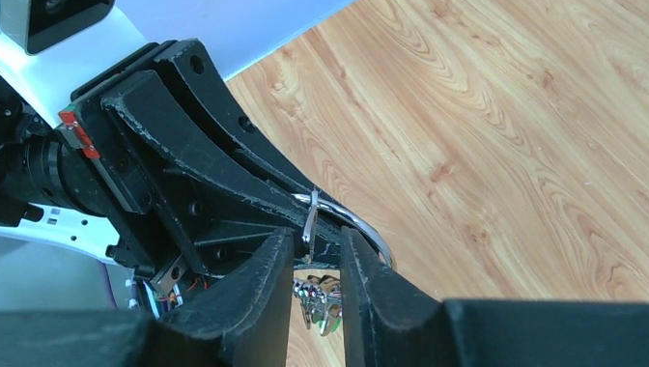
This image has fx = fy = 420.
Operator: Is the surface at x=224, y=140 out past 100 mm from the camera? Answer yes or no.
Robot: Yes.
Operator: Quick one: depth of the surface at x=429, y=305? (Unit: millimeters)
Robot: 79 mm.
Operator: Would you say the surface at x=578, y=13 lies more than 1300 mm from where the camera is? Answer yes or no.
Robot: No.
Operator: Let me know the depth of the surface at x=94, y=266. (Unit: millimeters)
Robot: 593 mm.
